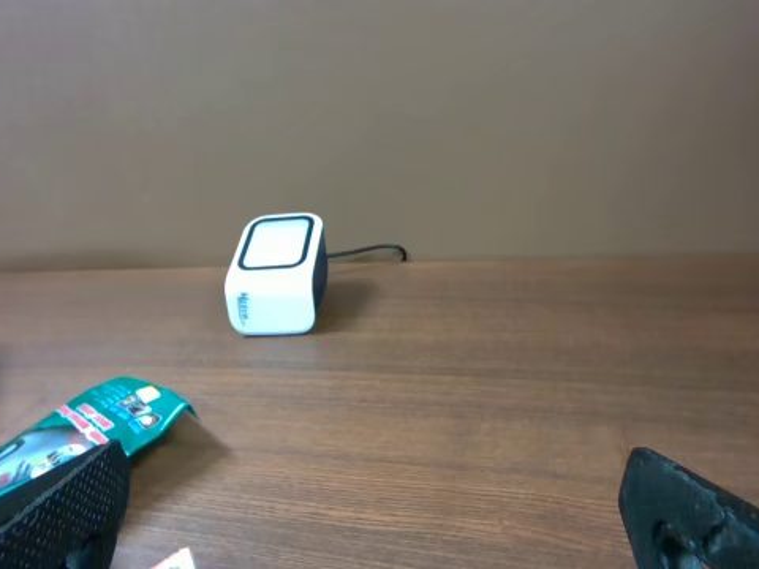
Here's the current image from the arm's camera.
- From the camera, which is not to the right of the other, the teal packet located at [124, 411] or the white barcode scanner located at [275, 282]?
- The teal packet.
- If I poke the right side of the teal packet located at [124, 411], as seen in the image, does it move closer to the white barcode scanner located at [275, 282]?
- No.
